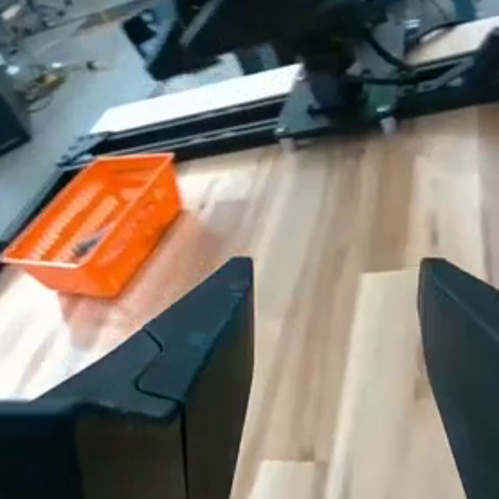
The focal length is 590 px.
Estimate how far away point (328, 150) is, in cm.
58.6
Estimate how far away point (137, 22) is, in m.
0.431
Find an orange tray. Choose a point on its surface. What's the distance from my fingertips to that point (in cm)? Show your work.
Where the fingertips would meet: pixel (344, 288), depth ≈ 11.0 cm
Orange tray: pixel (119, 229), depth ≈ 52.0 cm
Forward = object depth − fingertip depth = 52.0 − 11.0 = 41.0 cm
Right of the fingertips ≈ -16.2 cm
Down from the fingertips ≈ 1.9 cm
Straight-line distance = √(forward² + right² + down²) = √(41.0² + (-16.2)² + 1.9²) = 44.1 cm
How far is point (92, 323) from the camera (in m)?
0.505
